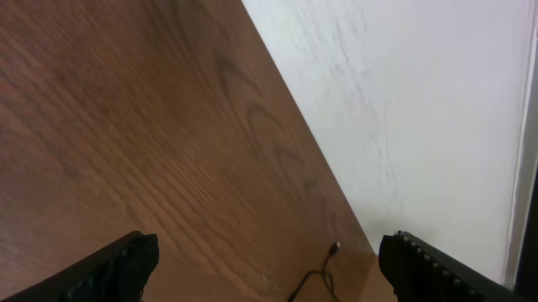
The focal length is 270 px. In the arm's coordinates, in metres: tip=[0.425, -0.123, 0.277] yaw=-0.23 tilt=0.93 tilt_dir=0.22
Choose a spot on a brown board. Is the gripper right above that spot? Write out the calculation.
Brown board: at (157, 143)
Spot straight below the gripper: (55, 164)
Gap right in the picture ~ 0.108 m
Gap up in the picture ~ 0.017 m
Picture right, in the arm's axes = (cos(yaw), sin(yaw)) = (cos(-0.23), sin(-0.23)) = (0.974, -0.228)
Picture up, in the arm's axes = (-sin(yaw), cos(yaw)) = (0.228, 0.974)
Move = gap right * picture right + gap up * picture up = 0.108 * (0.974, -0.228) + 0.017 * (0.228, 0.974) = (0.109, -0.008) m
Goal = tip + move = (0.425, -0.123) + (0.109, -0.008) = (0.534, -0.131) m
Length of the move = sqrt(0.109**2 + (-0.008)**2) = 0.109 m
Lined up (within 0.02 m)? 0.109 >= 0.02, so no
